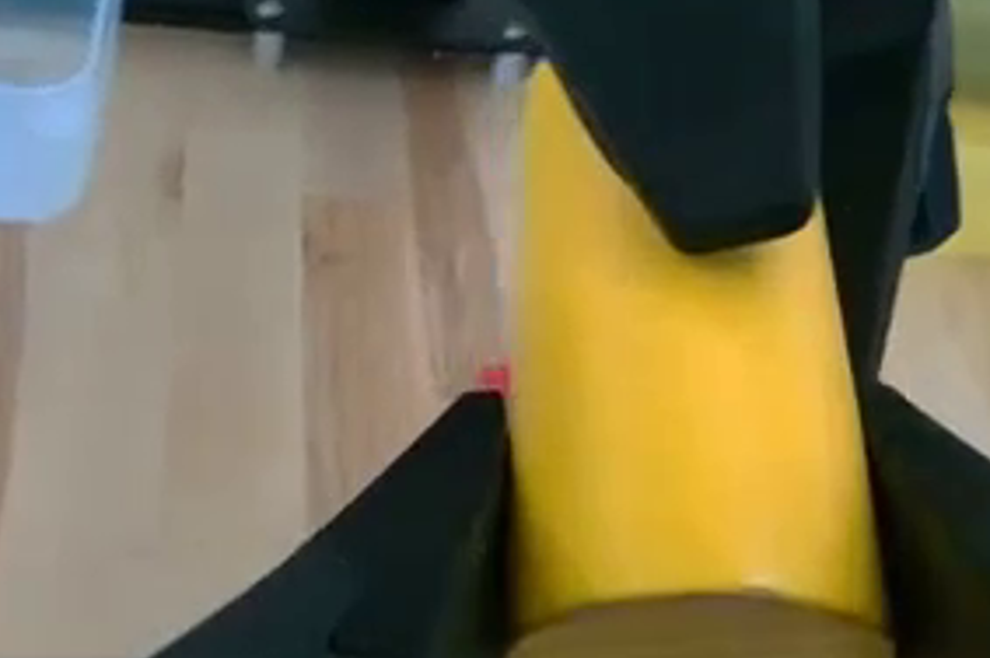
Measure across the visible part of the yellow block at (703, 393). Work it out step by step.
Physical size: about 2.8 cm
Opposite edges: (512, 393), (851, 393)
Apparent size = 851 - 512 = 339 px
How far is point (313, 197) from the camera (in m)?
0.447
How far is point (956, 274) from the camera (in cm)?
50.2
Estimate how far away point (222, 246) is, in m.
0.419
